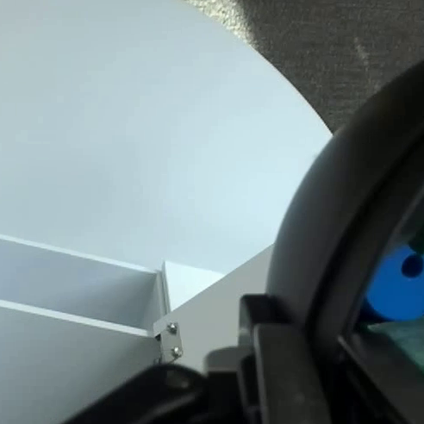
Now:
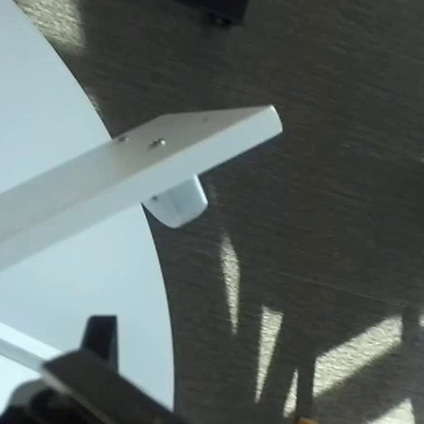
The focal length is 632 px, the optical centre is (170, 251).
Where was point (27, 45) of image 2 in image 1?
[240, 59]
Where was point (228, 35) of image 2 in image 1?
out of view
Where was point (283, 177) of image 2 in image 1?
out of view
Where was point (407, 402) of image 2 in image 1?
out of view
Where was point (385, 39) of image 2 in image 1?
out of view
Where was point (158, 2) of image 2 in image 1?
out of view
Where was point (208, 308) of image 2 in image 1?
hidden
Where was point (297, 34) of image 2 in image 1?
out of view
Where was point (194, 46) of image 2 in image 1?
out of view
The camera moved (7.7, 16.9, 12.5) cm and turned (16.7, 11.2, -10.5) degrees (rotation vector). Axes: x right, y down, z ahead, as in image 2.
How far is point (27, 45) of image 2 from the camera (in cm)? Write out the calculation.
Same point in image 1: (240, 59)
Lens distortion: small
With the camera's turn undone = (240, 59) rotated by (-16.7, -11.2, 10.5) degrees = (131, 253)
Shift in y = 253 - 45 = 208 px
Pixels from centre = 253 - 251 = 2 px
Depth = (focal length * move down - pixels from centre * move ahead) / shift = (632 * 16.9 - 2 * 12.5) / 208 = (10680.8 - 25) / 208 = 10655.8 / 208 = 51.2 cm
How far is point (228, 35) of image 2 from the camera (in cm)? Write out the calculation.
Same point in image 1: out of view, so can't triangulate
Depth: about 125.8 cm
